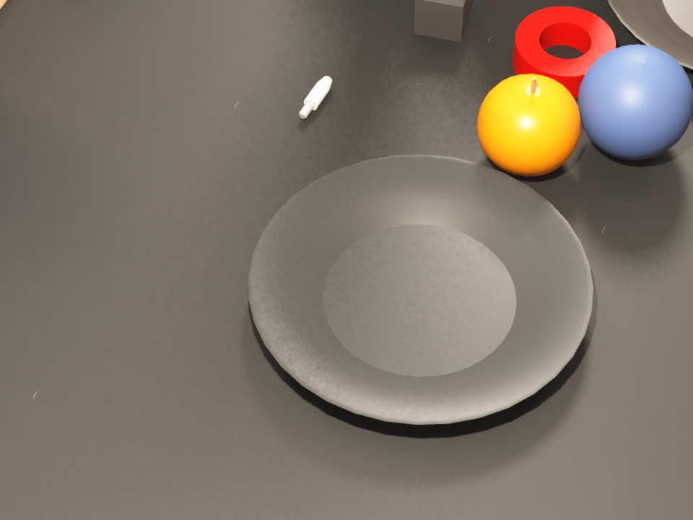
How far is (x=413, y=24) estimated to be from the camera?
115.9 centimetres

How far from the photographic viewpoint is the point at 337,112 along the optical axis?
111.1 cm

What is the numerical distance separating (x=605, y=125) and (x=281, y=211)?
0.191 metres

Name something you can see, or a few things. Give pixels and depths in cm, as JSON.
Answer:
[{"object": "plate", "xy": [420, 289], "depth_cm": 102.0}]

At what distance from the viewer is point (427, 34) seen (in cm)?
115.1

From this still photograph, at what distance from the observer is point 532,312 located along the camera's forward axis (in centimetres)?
100.5

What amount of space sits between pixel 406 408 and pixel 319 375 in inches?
1.97

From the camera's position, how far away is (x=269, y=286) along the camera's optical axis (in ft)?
3.303

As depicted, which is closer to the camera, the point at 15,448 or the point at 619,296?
the point at 15,448

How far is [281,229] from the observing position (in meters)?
1.031

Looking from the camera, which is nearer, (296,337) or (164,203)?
(296,337)

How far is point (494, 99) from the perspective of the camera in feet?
3.451

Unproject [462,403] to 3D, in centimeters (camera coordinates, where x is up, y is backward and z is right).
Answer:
(-7.5, -95.8, 6.0)

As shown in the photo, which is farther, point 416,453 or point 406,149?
point 406,149

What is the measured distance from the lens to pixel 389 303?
1.014 metres

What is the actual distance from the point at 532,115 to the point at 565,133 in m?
0.022

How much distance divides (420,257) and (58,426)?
0.223 meters

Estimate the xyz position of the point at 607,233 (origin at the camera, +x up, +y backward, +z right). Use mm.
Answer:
(15, -1051, 149)
